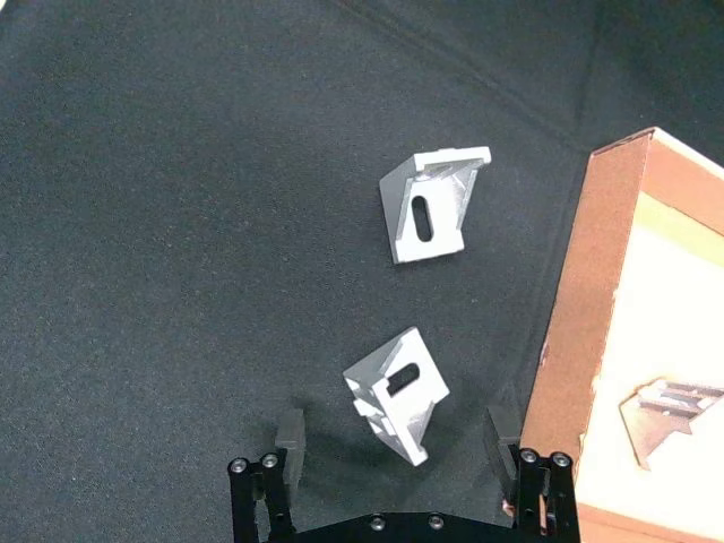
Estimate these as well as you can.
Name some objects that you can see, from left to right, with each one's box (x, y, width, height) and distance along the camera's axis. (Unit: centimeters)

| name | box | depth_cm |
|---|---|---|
| silver metal corner bracket | [343, 327, 106, 139] | 19.8 |
| silver metal corner bracket | [380, 147, 111, 117] | 20.3 |
| brown cardboard box | [522, 128, 202, 415] | 26.0 |

